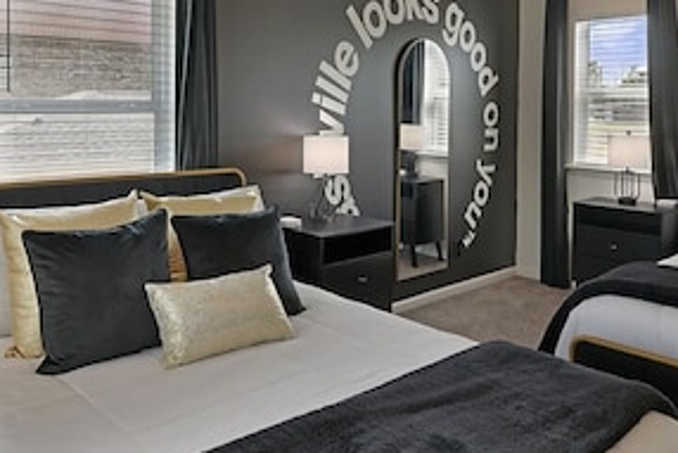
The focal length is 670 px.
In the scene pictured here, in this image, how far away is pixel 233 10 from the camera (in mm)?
3417

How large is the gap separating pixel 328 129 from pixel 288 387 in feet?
7.54

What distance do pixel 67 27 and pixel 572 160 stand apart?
3.91 meters

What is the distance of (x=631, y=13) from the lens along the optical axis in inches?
188

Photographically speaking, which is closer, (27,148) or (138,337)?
(138,337)

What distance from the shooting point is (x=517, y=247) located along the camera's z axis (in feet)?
18.8

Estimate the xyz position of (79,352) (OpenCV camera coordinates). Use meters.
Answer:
(-0.78, 0.36, 2.05)

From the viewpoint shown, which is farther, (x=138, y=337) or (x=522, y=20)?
(x=522, y=20)

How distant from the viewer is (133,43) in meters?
3.10

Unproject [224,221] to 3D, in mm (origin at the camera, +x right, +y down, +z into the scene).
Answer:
(-438, -29, 2523)

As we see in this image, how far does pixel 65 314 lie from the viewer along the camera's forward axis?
2059 millimetres

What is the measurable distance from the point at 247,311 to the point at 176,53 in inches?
61.1

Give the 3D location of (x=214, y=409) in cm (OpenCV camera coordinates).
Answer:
(-33, 46, 183)

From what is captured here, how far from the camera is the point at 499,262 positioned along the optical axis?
18.2 ft

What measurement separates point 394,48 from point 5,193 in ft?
8.62

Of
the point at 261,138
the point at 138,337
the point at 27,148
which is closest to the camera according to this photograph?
the point at 138,337

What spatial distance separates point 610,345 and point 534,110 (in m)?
2.88

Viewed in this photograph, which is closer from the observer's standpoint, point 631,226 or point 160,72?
point 160,72

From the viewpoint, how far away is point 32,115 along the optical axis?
282cm

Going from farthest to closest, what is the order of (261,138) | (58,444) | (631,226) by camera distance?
1. (631,226)
2. (261,138)
3. (58,444)

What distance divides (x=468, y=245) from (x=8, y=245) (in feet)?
11.9

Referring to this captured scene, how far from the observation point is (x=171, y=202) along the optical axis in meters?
2.73

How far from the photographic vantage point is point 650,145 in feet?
15.3
